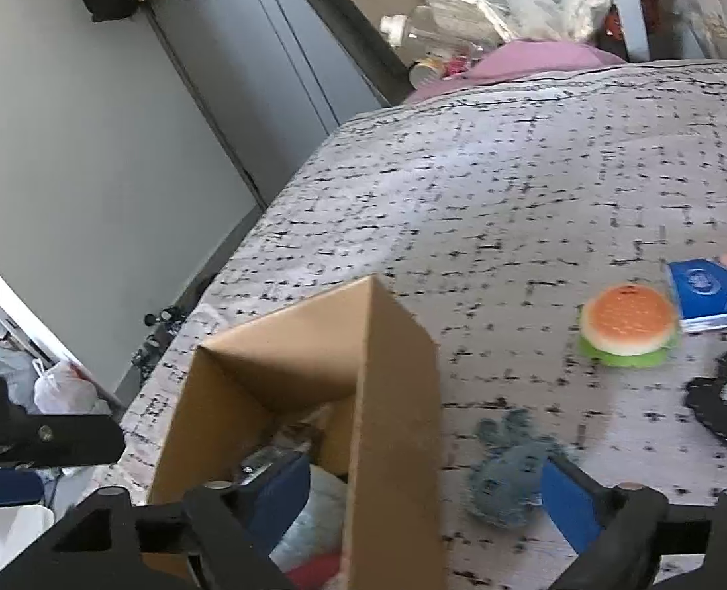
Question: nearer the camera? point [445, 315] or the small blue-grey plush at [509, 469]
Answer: The small blue-grey plush at [509, 469].

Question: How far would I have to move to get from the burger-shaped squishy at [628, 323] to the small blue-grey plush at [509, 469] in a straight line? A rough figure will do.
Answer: About 4 inches.

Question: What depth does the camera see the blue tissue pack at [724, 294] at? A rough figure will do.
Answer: About 9 inches.

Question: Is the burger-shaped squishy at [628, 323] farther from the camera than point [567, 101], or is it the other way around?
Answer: Point [567, 101].

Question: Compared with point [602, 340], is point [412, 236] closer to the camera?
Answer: No.

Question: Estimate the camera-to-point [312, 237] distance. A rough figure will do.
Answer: About 23 inches.

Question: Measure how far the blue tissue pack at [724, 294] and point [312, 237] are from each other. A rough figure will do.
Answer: About 18 inches.

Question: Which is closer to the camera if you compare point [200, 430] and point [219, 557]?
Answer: Point [219, 557].

